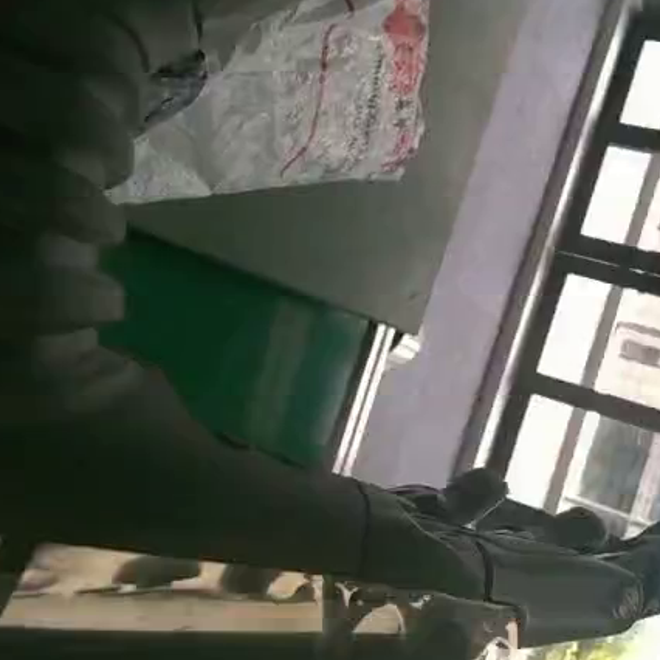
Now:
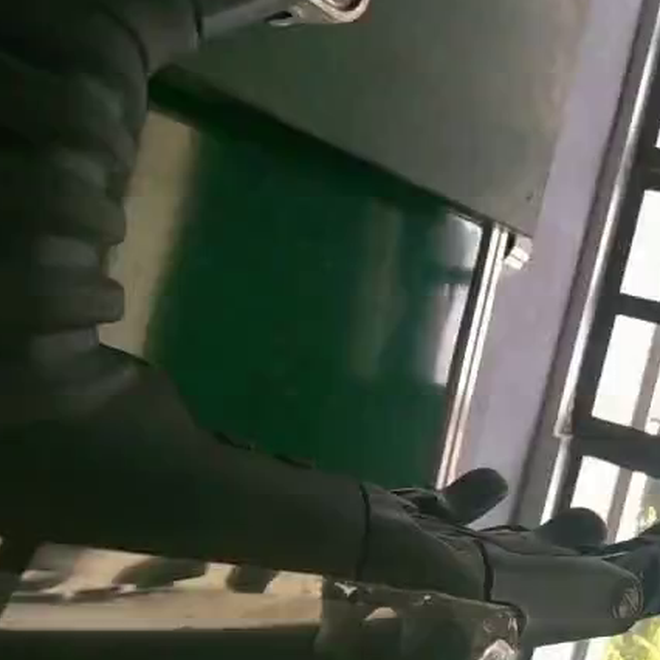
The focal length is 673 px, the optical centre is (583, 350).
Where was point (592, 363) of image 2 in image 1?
[505, 441]
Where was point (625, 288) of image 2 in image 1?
[541, 369]
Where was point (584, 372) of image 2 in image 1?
[496, 449]
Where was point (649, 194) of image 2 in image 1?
[572, 278]
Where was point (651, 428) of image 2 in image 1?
[564, 509]
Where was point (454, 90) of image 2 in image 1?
[334, 193]
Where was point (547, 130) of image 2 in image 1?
[439, 231]
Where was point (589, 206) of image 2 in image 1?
[514, 284]
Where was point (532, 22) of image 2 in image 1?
[426, 130]
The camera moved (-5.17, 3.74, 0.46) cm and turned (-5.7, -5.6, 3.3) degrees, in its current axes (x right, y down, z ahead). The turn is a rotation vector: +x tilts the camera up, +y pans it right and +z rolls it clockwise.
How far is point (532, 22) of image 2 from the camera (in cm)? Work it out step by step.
In image 1: (426, 130)
Lens distortion: small
Corrected for the turn = (426, 130) rotated by (5.7, 5.6, -3.3) degrees = (475, 66)
Disparity in x = 475 - 532 = -57 px
Pixels from centre = 475 - 583 = -108 px
Depth = (focal length · move right - pixels from centre · move ahead) / disparity = (673 · (-5.17) - (-108) · 0.46) / (-57) = (-3479.41 - (-49.68)) / (-57) = -3429.73 / (-57) = 60.2 cm
